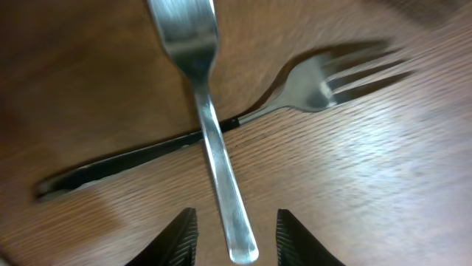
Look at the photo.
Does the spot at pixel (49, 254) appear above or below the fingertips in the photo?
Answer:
below
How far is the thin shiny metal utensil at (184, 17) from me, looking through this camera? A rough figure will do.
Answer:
about 10 cm
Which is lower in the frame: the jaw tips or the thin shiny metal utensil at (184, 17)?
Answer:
the jaw tips
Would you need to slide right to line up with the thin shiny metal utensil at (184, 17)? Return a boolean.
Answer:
false
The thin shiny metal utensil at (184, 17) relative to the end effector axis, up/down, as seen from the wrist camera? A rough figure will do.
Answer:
up by 7 cm
